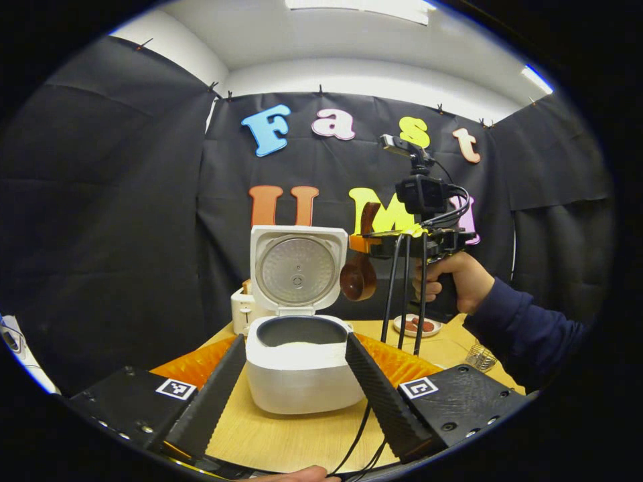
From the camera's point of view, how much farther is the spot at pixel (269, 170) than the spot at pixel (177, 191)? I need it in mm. 181mm farther.
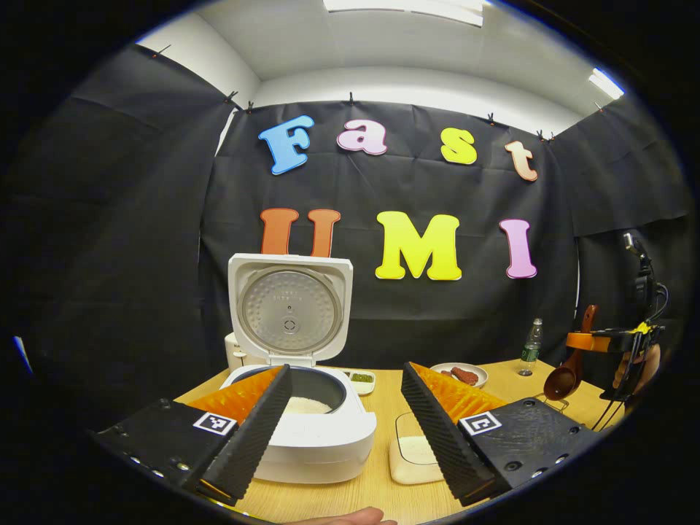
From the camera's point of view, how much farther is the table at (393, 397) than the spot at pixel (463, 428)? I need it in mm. 449mm farther.
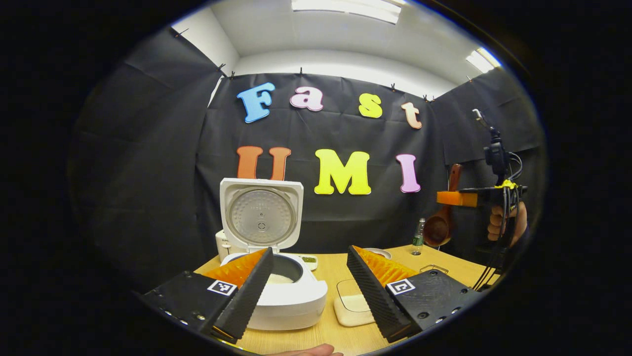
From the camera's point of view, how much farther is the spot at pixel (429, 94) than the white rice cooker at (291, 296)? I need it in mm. 855mm farther.
